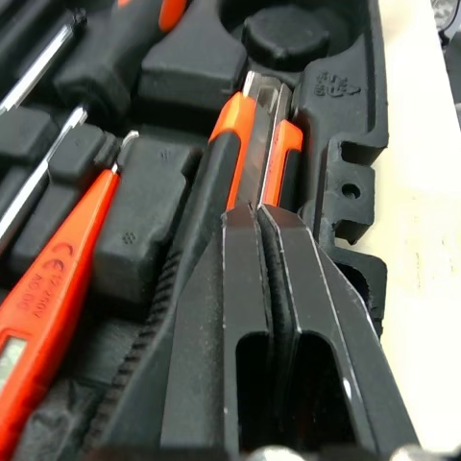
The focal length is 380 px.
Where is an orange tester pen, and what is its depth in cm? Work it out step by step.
Position in the image: (24, 318)
Edges: (1, 304), (68, 343)
Size in the image = sqrt((68 - 1)^2 + (343 - 304)^2) = 78 px
Physical size: about 1.8 cm
Distance from the camera = focal length * physical size / size in the image = 380 * 1.8 / 78 = 8.8 cm
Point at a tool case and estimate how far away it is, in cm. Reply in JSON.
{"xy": [350, 144], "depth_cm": 11.4}
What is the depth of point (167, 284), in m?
0.088
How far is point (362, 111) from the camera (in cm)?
12.6
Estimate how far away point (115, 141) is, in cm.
12.1
